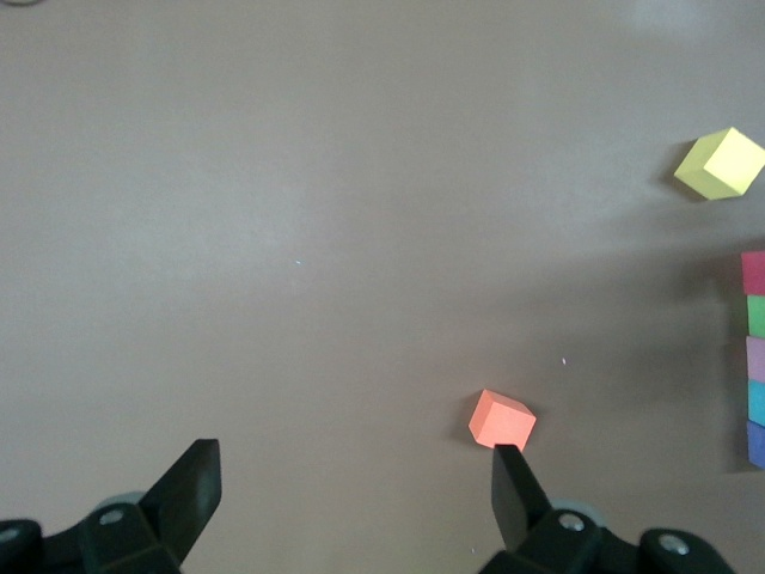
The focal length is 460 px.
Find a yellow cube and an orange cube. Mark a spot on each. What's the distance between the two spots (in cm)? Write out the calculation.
Yellow cube: pixel (723, 162), depth ≈ 57.5 cm
Orange cube: pixel (503, 421), depth ≈ 60.6 cm
Difference across the image ≈ 42.8 cm
Depth difference = 60.6 - 57.5 = 3.1 cm
Total distance = sqrt(difference across the image^2 + depth difference^2) = sqrt(42.8^2 + 3.1^2) = 42.9 cm
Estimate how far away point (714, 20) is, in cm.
62.3
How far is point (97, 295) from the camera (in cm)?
64.3
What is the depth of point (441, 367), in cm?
66.0
